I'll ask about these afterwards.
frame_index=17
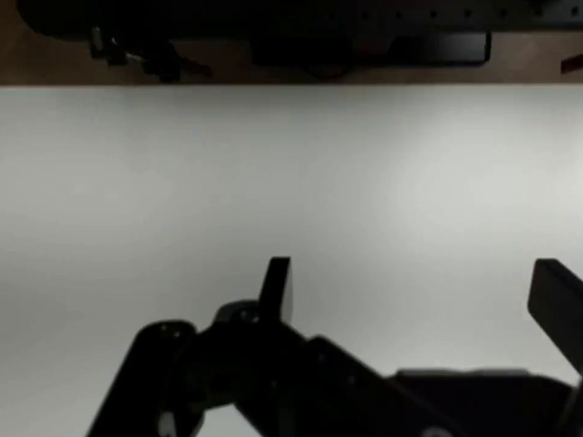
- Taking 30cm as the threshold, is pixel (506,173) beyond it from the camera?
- yes
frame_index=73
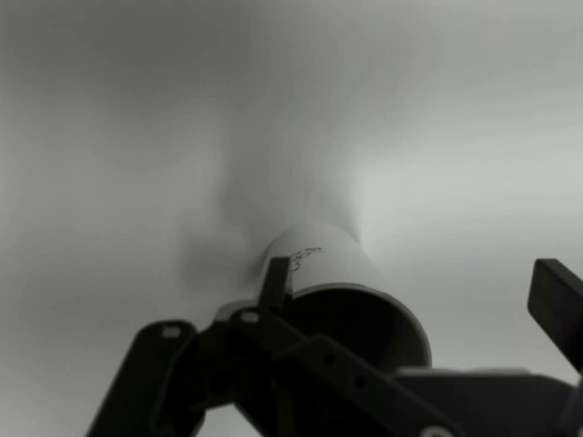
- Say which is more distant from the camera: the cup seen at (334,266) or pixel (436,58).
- The more distant is pixel (436,58).
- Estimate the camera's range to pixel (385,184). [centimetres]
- About 29.6cm from the camera.
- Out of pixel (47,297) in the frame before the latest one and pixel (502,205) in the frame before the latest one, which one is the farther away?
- My answer is pixel (47,297) in the frame before the latest one.
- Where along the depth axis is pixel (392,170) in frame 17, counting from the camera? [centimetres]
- I'd estimate 49.4cm.
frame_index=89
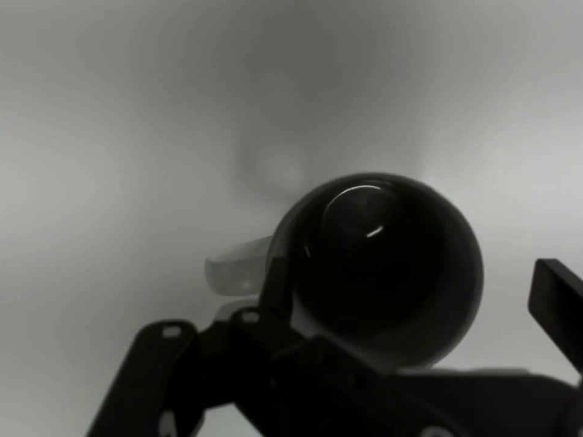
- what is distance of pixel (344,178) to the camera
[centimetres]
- About 28.0cm from the camera.
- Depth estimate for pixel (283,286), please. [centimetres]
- It's about 13.5cm away.
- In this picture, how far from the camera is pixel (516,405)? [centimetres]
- Estimated at 8.3cm.
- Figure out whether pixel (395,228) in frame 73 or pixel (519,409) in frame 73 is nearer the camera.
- Pixel (519,409) in frame 73 sits closer.
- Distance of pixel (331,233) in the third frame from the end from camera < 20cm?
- no
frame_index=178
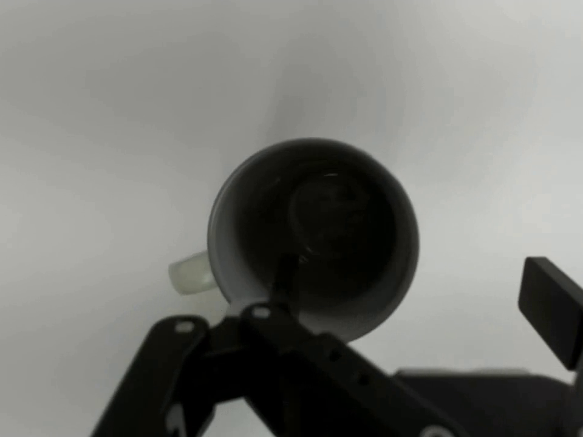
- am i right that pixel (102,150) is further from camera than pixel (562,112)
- yes
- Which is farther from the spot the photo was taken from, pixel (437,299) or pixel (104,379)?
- Farther: pixel (104,379)
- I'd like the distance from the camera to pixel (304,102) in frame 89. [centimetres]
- 28.3cm or so.
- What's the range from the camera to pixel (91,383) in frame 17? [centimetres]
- Maybe 62.0cm.
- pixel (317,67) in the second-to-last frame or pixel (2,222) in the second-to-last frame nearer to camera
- I'd say pixel (317,67) in the second-to-last frame.
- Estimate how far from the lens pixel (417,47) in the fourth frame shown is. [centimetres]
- I'd say 27.7cm.
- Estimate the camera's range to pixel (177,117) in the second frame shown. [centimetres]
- About 28.2cm from the camera.
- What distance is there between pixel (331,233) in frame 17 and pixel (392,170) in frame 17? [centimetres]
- I'd say 10.2cm.
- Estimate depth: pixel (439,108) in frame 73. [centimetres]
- It's 28.4cm away.
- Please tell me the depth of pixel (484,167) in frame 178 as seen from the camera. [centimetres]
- 28.0cm or so.
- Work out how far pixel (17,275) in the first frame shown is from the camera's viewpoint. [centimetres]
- I'd estimate 59.1cm.
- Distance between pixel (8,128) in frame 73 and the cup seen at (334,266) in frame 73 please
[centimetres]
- Just about 21.8cm.
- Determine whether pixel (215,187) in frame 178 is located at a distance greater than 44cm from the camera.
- no
